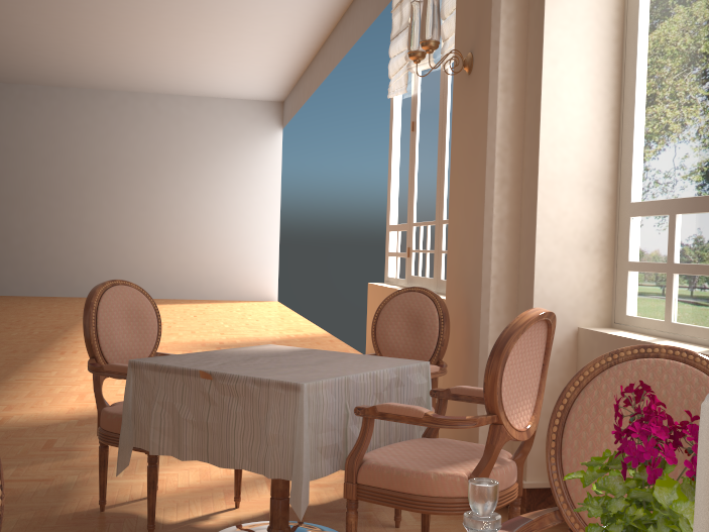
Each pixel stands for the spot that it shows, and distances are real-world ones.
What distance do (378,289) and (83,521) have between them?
14.0 ft

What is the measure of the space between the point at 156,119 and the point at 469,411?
579 inches

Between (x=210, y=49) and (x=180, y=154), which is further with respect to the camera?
(x=180, y=154)

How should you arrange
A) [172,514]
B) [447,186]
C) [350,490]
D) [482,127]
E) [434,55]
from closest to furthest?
1. [350,490]
2. [172,514]
3. [482,127]
4. [447,186]
5. [434,55]

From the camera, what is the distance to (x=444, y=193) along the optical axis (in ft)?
20.3

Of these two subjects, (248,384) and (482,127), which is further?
(482,127)

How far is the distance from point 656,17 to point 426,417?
6.16 feet

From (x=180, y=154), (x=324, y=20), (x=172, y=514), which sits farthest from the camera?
(x=180, y=154)

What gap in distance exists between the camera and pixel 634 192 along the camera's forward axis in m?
3.56

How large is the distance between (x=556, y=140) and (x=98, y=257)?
14.9 meters

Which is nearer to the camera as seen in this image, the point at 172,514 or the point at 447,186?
the point at 172,514

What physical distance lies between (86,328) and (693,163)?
2402 millimetres

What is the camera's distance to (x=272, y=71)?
587 inches

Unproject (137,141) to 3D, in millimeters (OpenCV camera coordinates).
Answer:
(-4204, -2405, 17498)

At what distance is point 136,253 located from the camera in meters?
17.5

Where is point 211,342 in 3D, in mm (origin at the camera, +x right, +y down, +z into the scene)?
(-1597, 857, 10017)

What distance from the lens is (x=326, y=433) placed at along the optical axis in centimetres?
281

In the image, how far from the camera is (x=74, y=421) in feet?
17.8

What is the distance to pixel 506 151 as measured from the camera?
379 cm

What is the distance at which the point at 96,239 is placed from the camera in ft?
57.1

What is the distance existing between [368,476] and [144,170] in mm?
15539

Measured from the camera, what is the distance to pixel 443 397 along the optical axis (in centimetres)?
315

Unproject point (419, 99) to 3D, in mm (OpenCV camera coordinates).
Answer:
(505, -1300, 6995)
